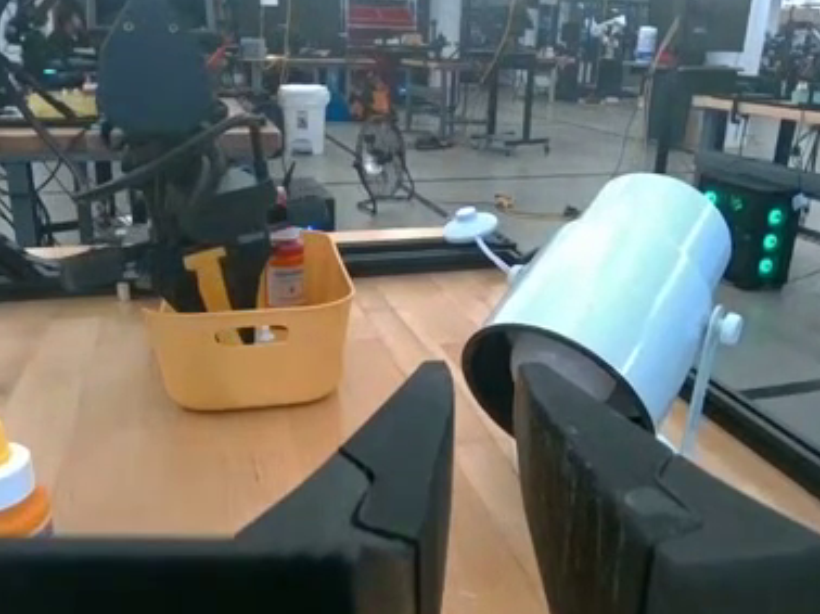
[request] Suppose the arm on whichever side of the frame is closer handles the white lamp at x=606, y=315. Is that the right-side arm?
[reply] yes
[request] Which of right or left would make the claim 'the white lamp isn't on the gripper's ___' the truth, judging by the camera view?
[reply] left
